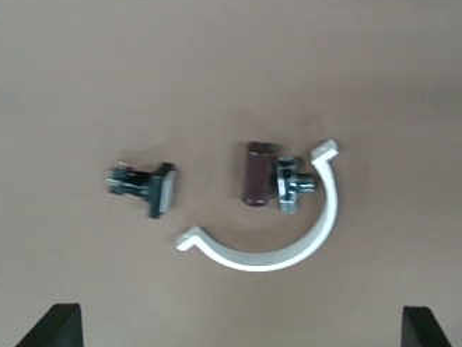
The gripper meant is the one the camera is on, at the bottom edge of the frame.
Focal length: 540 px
What's the forward offset of the white curved clip from the fingertips along the tool axis? Round it. 0.42 m
